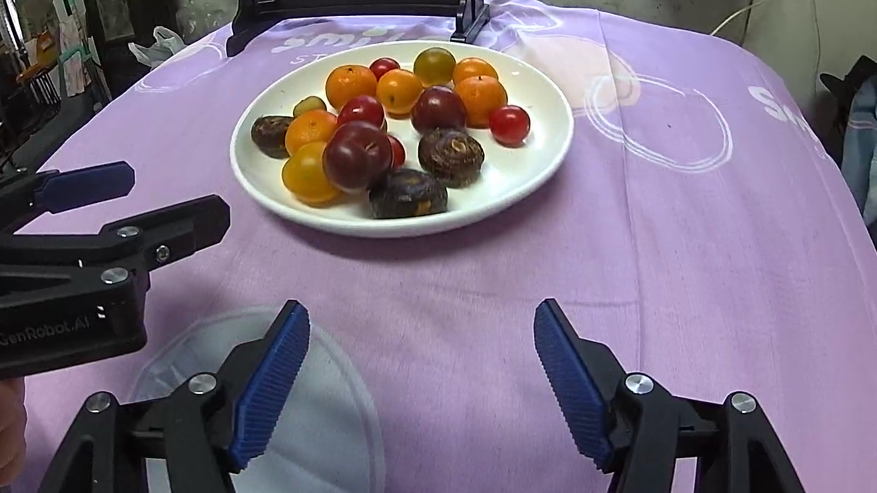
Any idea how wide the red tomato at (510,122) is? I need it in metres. 0.030
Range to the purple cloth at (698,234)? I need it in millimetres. 210
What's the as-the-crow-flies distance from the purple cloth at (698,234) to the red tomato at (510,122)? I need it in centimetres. 15.4
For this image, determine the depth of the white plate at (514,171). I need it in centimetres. 25.9
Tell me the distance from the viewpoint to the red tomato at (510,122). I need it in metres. 0.272
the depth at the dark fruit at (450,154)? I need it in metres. 0.239
